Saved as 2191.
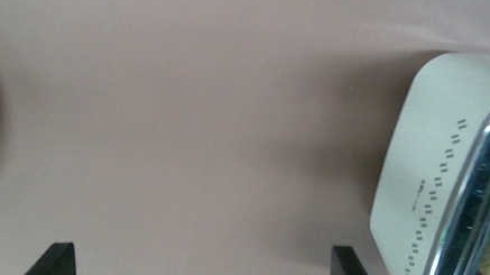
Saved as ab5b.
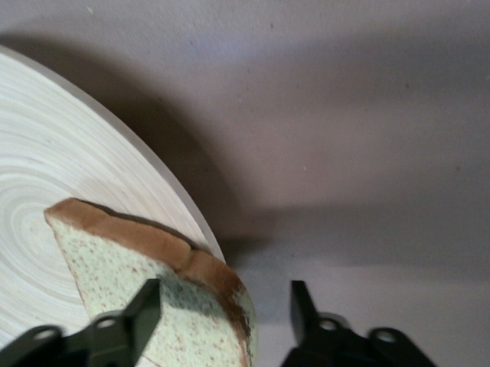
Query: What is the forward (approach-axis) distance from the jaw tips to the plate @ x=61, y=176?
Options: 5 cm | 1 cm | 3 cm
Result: 3 cm
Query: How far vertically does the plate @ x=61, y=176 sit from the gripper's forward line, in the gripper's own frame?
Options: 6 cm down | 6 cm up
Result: 6 cm up
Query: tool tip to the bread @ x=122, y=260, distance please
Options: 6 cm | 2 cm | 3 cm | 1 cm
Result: 6 cm
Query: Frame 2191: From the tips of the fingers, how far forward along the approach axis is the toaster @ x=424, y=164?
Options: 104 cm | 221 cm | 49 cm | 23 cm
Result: 23 cm
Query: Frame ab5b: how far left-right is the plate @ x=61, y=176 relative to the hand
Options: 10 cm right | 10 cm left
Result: 10 cm left
